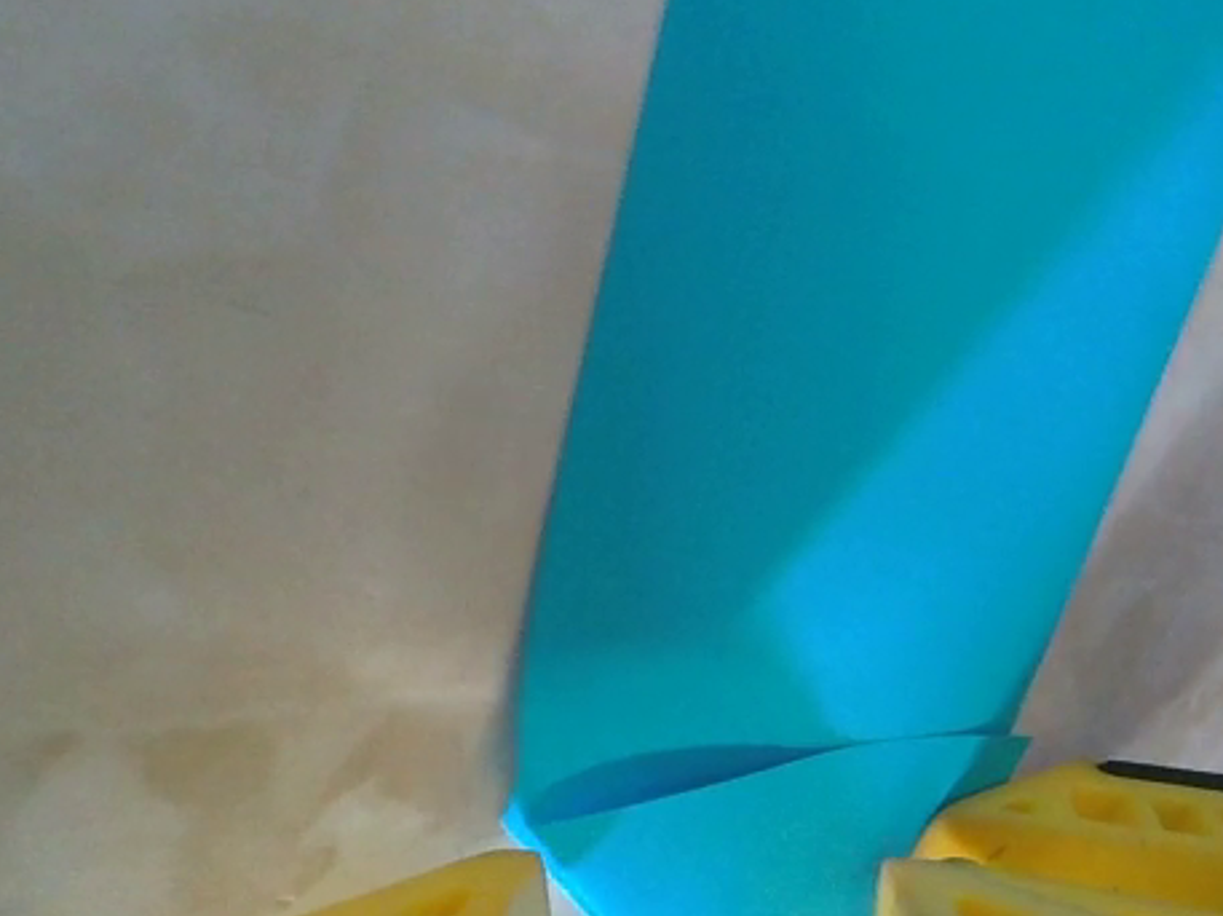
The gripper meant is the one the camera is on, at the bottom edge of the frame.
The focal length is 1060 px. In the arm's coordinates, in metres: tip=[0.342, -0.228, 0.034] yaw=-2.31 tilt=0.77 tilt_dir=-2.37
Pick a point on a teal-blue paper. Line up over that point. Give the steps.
Teal-blue paper: pixel (951, 124)
Going straight down, the gripper lands at: (585, 801)
Offset right in the picture ≈ 0.049 m
Offset up in the picture ≈ 0.059 m
Picture right, in the arm's axes = (cos(yaw), sin(yaw)) = (cos(-2.31), sin(-2.31)) = (-0.674, -0.739)
Picture up, in the arm's axes = (-sin(yaw), cos(yaw)) = (0.739, -0.674)
Move = offset right × picture right + offset up × picture up = 0.049 × (-0.674, -0.739) + 0.059 × (0.739, -0.674) = (0.011, -0.076) m
Goal = tip + move = (0.342, -0.228) + (0.011, -0.076) = (0.353, -0.304) m
Distance to move = √(0.011² + (-0.076)²) = 0.077 m
Lined up before moving (within 0.02 m)? 0.077 ≥ 0.02, so no
